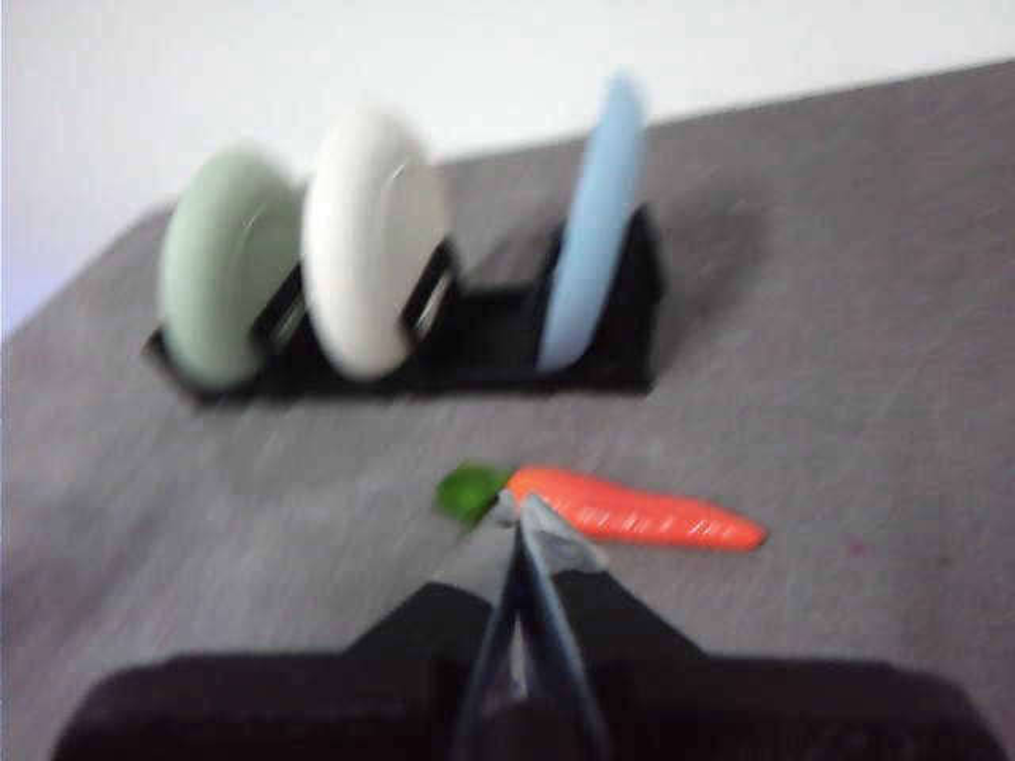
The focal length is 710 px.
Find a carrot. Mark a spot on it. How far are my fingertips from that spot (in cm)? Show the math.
Where the fingertips would meet: pixel (519, 516), depth ≈ 13.4 cm
Carrot: pixel (635, 511), depth ≈ 38.4 cm
Forward = object depth − fingertip depth = 38.4 − 13.4 = 25.0 cm
Right of the fingertips ≈ 6.2 cm
Down from the fingertips ≈ 4.6 cm
Total distance = √(forward² + right² + down²) = √(25.0² + 6.2² + 4.6²) = 26.2 cm
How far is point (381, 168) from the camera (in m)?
0.445
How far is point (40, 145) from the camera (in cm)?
97.8
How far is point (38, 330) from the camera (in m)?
0.838
